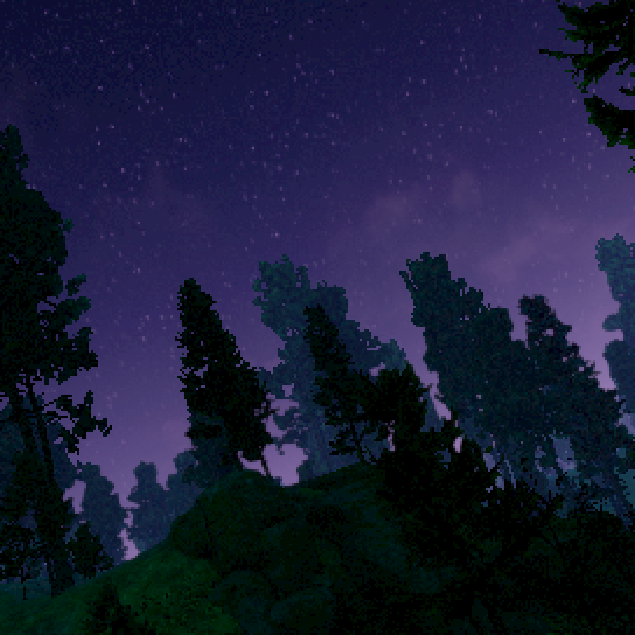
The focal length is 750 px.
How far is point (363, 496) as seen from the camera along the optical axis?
1935 inches

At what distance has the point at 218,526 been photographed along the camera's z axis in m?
37.8

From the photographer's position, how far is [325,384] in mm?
62554

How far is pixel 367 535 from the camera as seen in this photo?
3812 cm

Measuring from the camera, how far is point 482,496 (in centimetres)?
2558

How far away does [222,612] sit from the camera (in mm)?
35236

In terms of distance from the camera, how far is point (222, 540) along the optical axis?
37.4 metres
